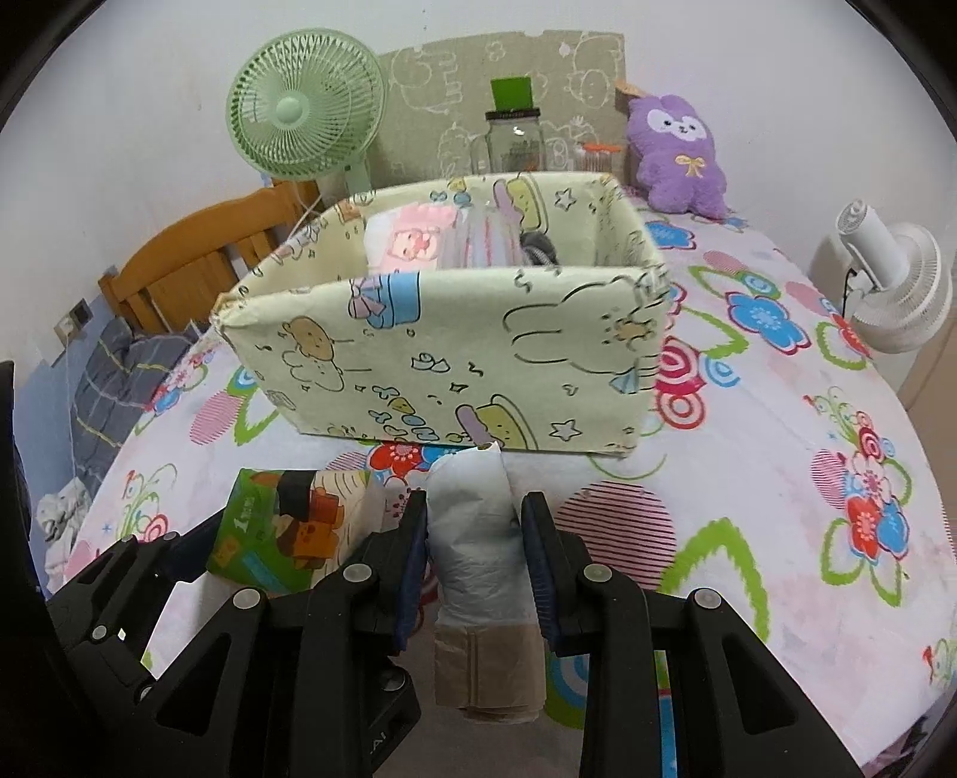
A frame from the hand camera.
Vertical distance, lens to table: 5.9 in
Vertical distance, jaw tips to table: 1.2 in
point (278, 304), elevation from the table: 3.8 in
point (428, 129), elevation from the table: 4.8 in
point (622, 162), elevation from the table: 1.6 in
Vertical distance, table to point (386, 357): 2.6 in
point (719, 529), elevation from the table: 0.0 in
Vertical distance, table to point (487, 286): 3.7 in
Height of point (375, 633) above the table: 2.9 in
